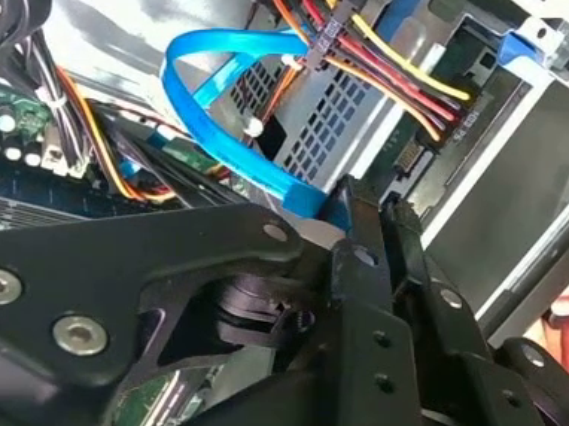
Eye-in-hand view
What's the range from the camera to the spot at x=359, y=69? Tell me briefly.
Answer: The depth of the spot at x=359, y=69 is 17.7 centimetres.
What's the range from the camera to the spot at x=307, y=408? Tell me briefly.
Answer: The depth of the spot at x=307, y=408 is 8.1 centimetres.
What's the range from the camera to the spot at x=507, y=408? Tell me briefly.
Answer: The depth of the spot at x=507, y=408 is 8.6 centimetres.
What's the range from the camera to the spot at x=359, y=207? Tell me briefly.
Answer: The depth of the spot at x=359, y=207 is 14.6 centimetres.
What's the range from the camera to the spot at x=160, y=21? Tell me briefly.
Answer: The depth of the spot at x=160, y=21 is 30.3 centimetres.
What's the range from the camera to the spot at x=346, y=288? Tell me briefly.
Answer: The depth of the spot at x=346, y=288 is 10.8 centimetres.
